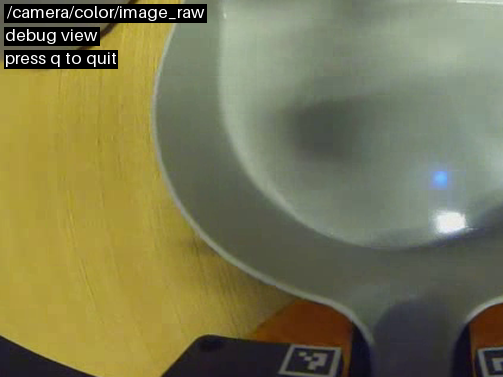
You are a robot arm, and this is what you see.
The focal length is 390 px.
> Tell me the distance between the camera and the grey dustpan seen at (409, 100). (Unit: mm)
138 millimeters
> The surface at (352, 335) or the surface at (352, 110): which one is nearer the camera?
the surface at (352, 335)
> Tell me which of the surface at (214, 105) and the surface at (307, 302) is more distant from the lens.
the surface at (214, 105)
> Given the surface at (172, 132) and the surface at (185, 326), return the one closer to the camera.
the surface at (172, 132)
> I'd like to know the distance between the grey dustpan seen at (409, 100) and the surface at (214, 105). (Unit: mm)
84 millimeters
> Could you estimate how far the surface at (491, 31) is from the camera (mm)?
119 millimeters
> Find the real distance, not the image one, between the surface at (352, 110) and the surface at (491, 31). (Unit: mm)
72 millimeters
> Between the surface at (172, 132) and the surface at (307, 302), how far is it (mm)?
86 millimeters
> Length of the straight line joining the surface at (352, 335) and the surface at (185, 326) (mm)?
129 millimeters
